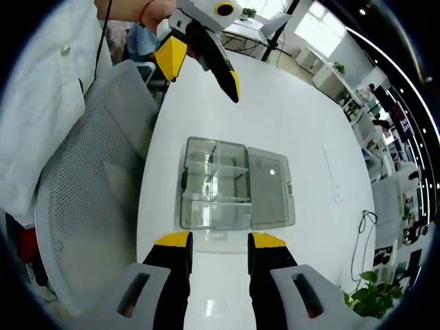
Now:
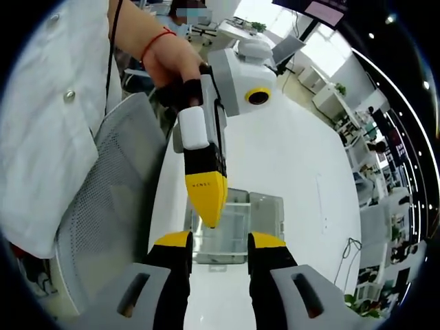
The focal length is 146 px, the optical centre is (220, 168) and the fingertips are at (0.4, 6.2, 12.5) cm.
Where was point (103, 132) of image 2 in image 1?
[93, 93]
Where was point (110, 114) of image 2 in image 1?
[99, 80]
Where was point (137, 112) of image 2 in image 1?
[126, 78]
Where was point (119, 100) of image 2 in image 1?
[109, 70]
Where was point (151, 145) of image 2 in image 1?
[143, 115]
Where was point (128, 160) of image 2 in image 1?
[118, 124]
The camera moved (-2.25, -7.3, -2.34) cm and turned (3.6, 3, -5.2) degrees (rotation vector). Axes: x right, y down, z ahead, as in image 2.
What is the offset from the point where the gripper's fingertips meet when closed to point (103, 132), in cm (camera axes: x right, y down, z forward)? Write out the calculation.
Same point in image 1: (93, 93)
Lens distortion: too large to triangulate
Estimated depth ~ 16.1 cm
Right of the camera ~ -17.5 cm
Down from the camera ~ -5.4 cm
Offset = (right, down, depth) - fingertips = (-17.5, -5.4, 16.1) - (0.4, 6.2, 12.5) = (-17.9, -11.6, 3.6) cm
Between the fingers? no
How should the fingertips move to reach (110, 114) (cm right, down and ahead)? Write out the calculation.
Same point in image 1: (99, 80)
Lens distortion: too large to triangulate
Estimated depth ~ 16.6 cm
Right of the camera ~ -17.0 cm
Down from the camera ~ -8.3 cm
Offset = (right, down, depth) - fingertips = (-17.0, -8.3, 16.6) - (0.4, 6.2, 12.5) = (-17.4, -14.5, 4.1) cm
Between the fingers? no
